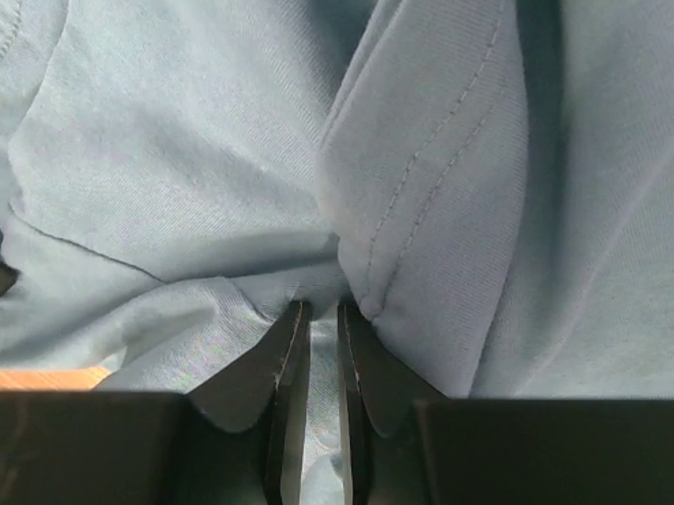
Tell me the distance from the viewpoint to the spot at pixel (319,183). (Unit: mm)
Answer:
121 mm.
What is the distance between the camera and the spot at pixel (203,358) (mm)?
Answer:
179 mm.
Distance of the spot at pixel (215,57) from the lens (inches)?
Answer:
5.1 in.
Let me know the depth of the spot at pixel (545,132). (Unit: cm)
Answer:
11.4 cm.
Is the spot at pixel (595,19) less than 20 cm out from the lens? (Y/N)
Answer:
Y.
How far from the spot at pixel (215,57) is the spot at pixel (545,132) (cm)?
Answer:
7.9 cm.
